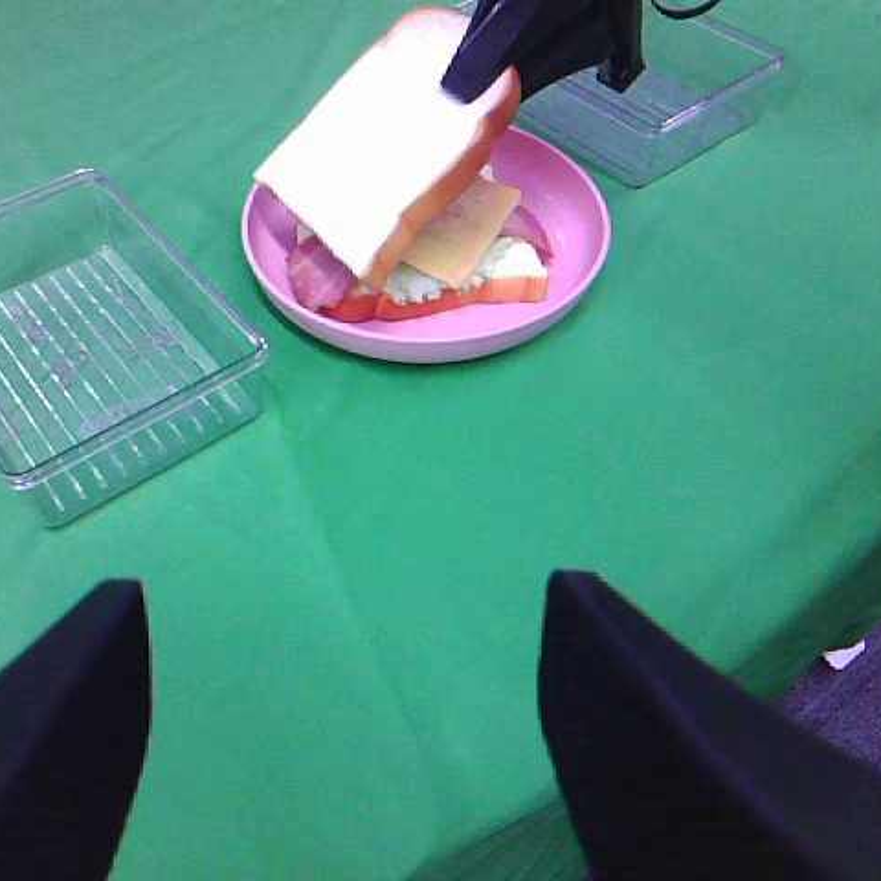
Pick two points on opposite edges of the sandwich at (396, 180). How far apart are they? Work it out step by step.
Physical size ≈ 14.0 cm
Edge pixels: (372, 47), (422, 314)
Apparent size = √((422 - 372)² + (314 - 47)²) = 272 px
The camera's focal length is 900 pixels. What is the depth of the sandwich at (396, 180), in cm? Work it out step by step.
Depth = focal length × physical size / apparent size = 900 × 14.0 / 272 = 46.3 cm
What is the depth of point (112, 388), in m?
0.484
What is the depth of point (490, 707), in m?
0.368
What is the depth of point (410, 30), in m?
0.454
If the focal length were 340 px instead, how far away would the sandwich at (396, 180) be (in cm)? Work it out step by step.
Depth = focal length × physical size / apparent size = 340 × 14.0 / 272 = 17.5 cm
